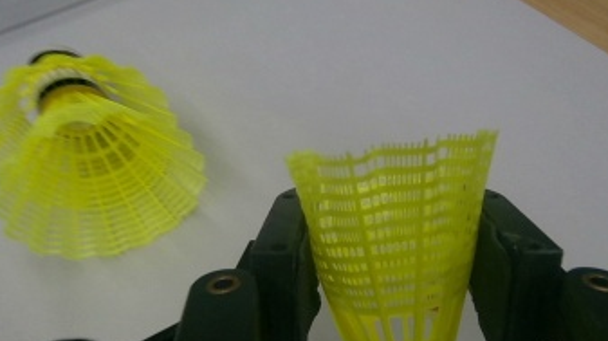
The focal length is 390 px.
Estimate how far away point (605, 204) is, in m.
0.187
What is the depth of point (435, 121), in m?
0.205
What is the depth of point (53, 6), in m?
0.228
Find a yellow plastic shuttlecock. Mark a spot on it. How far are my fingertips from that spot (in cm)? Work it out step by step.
Where the fingertips would meet: at (383, 214), depth ≈ 11.2 cm
Yellow plastic shuttlecock: at (89, 157), depth ≈ 16.7 cm
Ahead = object depth - fingertip depth = 16.7 - 11.2 = 5.5 cm
Right of the fingertips ≈ -12.2 cm
Down from the fingertips ≈ -2.1 cm
Straight-line distance = √(ahead² + right² + down²) = √(5.5² + (-12.2)² + (-2.1)²) = 13.5 cm
